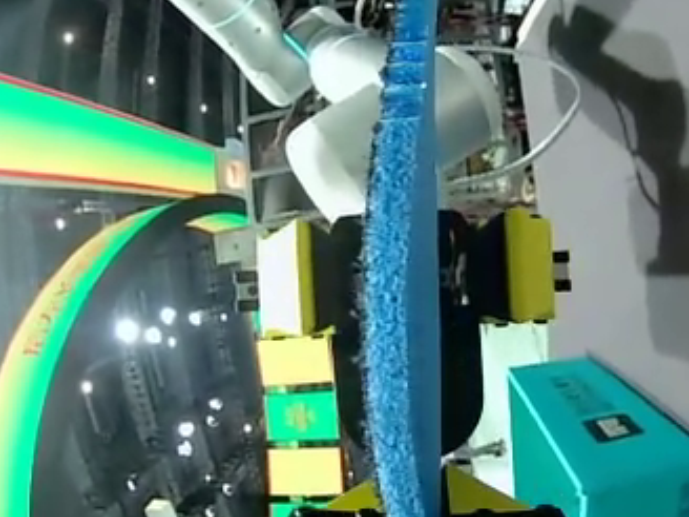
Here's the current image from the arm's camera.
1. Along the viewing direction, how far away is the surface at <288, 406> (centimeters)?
682.8 centimeters
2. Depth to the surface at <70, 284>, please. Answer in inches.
164.7 inches
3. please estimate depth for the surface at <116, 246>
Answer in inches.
191.2 inches
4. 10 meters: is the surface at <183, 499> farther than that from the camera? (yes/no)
no
